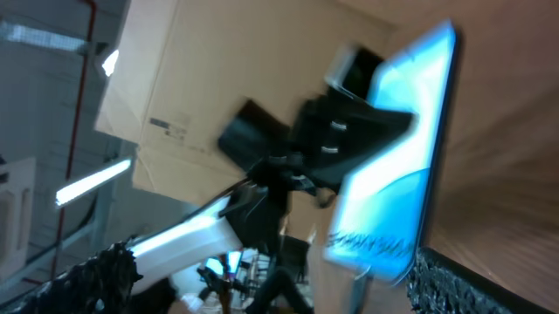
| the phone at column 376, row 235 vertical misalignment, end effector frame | Down by 38 millimetres. |
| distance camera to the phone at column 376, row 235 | 163 millimetres. |
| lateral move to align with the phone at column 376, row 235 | Right by 57 millimetres. |
